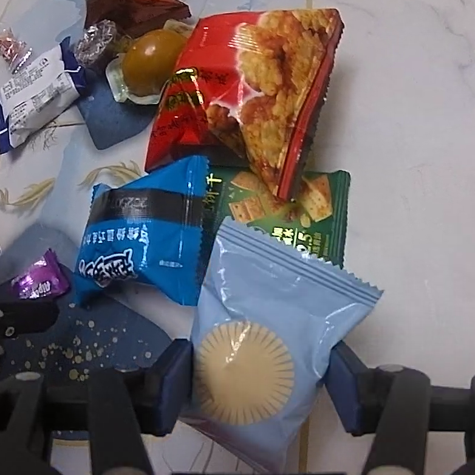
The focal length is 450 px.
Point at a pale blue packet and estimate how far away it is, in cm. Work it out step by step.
Location: (274, 311)
Opposite edges: (203, 432), (305, 252)
Span in pixels = √((305 - 203)² + (432 - 252)²) = 207 px
Actual span ≈ 6.7 cm
Distance from the camera = focal length × actual span / span in pixels = 450 × 6.7 / 207 = 14.6 cm
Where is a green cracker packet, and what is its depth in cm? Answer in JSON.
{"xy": [311, 223], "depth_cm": 21.2}
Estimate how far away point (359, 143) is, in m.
0.23
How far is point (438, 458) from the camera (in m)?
0.17
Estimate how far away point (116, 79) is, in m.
0.26
